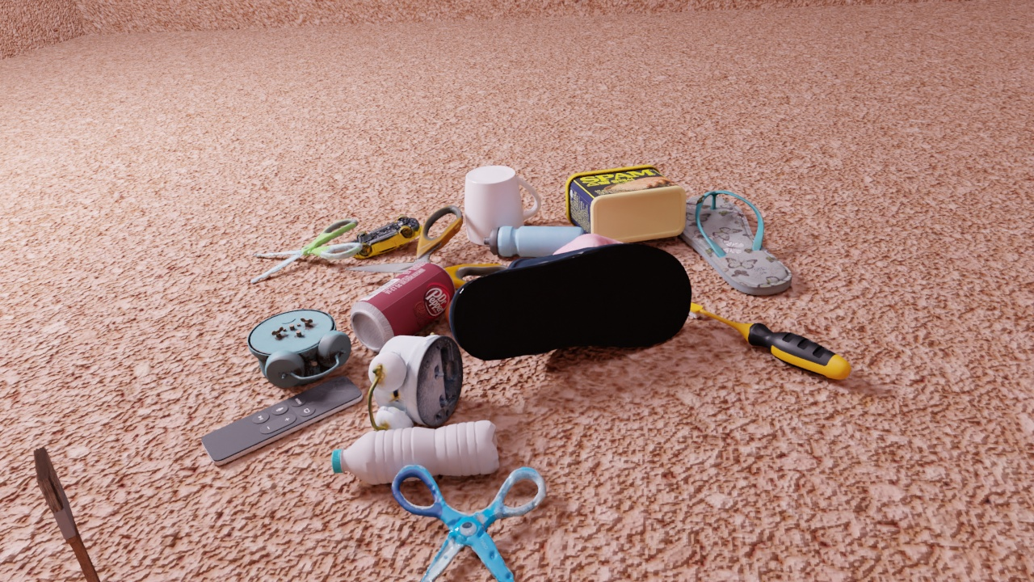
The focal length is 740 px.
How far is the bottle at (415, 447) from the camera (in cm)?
61.6
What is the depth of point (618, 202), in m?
0.946
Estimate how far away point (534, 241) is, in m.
0.938
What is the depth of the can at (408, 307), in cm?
80.9
